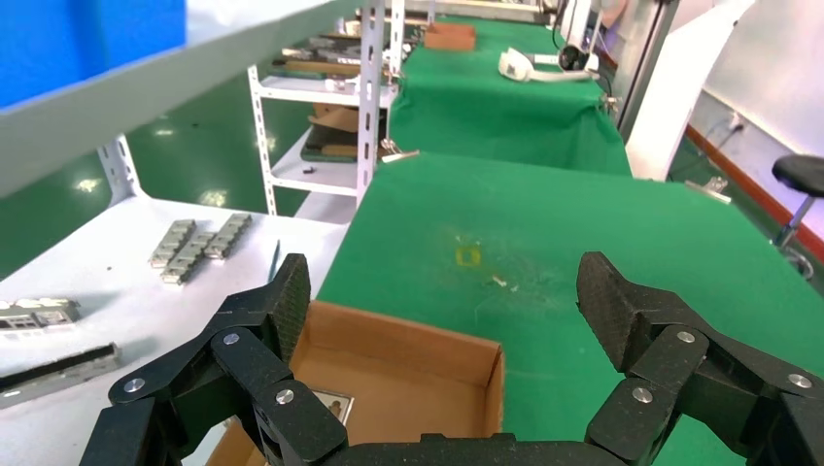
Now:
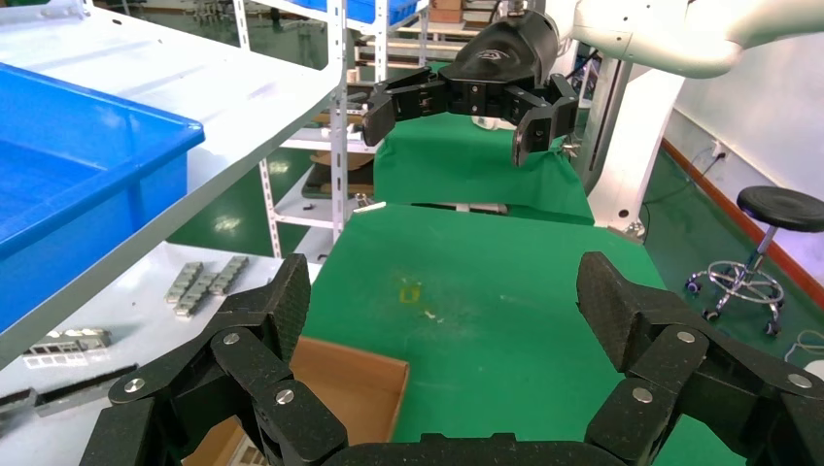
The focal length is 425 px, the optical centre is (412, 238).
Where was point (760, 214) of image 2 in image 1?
[799, 183]
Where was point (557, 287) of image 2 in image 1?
[647, 250]
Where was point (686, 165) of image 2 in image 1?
[698, 139]
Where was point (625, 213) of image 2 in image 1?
hidden
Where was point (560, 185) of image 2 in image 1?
[598, 145]
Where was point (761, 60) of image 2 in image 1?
[788, 23]
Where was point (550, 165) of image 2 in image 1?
[588, 122]
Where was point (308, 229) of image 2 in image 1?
[308, 194]
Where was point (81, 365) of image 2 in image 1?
[39, 345]
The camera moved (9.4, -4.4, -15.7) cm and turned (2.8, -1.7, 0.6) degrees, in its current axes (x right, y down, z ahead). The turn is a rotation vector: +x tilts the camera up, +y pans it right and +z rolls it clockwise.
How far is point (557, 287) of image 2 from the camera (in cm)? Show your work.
In image 1: (647, 250)
Lens distortion: small
With the camera's turn undone = (647, 250) rotated by (-2.8, 1.7, -0.6) degrees = (665, 269)
Parallax in x = 665 - 557 = 108 px
Pixels from centre = 665 - 412 = 253 px
Depth = (focal length * move right - pixels from centre * move ahead) / parallax = (425 * 9.4 - 253 * (-15.7)) / 108 = (3995 - (-3972.1)) / 108 = 7967.1 / 108 = 73.8 cm
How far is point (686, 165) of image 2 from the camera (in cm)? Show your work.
In image 1: (698, 139)
Lens distortion: small
With the camera's turn undone = (698, 139) rotated by (-2.8, 1.7, -0.6) degrees = (713, 156)
Parallax in x = 713 - 686 = 27 px
Pixels from centre = 713 - 412 = 301 px
Depth = (focal length * move right - pixels from centre * move ahead) / parallax = (425 * 9.4 - 301 * (-15.7)) / 27 = (3995 - (-4725.7)) / 27 = 8720.7 / 27 = 323.0 cm
